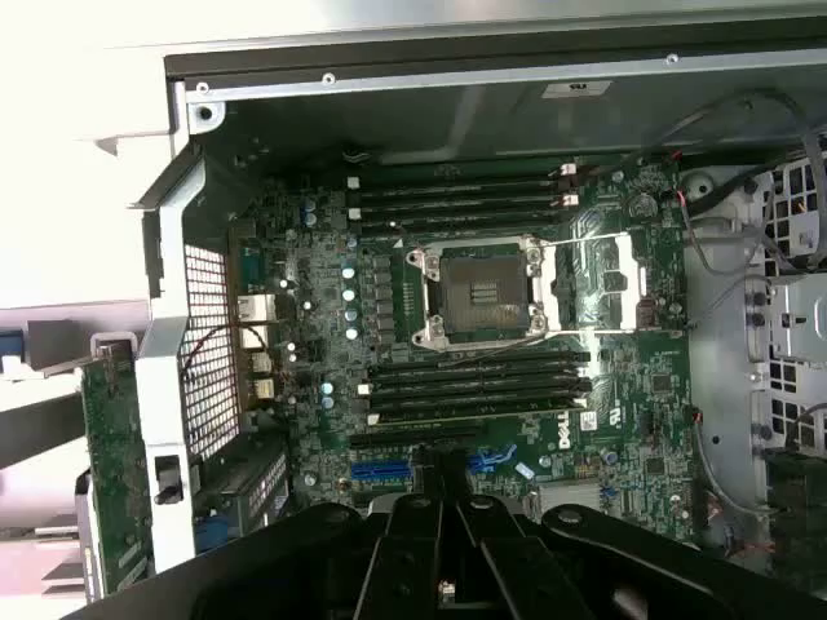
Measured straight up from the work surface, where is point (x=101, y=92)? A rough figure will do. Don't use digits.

Seventeen centimetres

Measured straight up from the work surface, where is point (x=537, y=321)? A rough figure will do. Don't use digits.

Two centimetres

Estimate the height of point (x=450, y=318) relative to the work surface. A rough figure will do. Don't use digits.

Two centimetres

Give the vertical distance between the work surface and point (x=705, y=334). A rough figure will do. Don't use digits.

Zero centimetres

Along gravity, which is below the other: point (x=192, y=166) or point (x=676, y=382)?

Point (x=676, y=382)

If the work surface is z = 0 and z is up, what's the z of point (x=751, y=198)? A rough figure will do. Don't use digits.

Zero centimetres

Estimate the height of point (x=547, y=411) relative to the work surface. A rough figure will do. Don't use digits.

Two centimetres

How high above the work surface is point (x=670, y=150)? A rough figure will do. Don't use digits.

Two centimetres

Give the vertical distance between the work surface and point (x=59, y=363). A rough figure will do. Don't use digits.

Two centimetres

